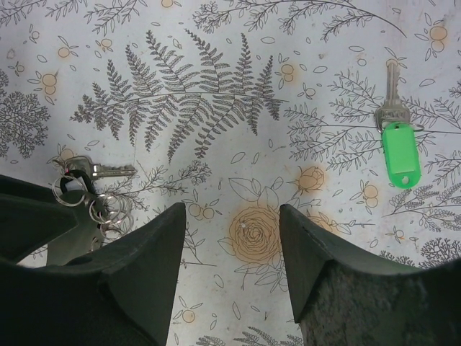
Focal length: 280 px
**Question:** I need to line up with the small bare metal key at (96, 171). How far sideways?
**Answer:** Maybe 10.1 centimeters left.

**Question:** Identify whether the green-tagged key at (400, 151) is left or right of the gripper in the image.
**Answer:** Right for the green-tagged key at (400, 151).

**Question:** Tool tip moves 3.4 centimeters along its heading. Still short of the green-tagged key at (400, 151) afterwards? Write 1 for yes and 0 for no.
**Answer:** 1

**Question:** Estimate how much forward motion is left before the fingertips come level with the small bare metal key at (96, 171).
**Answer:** Looks like 5.5 centimeters.

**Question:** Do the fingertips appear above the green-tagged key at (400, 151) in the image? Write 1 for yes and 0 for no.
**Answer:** 0.

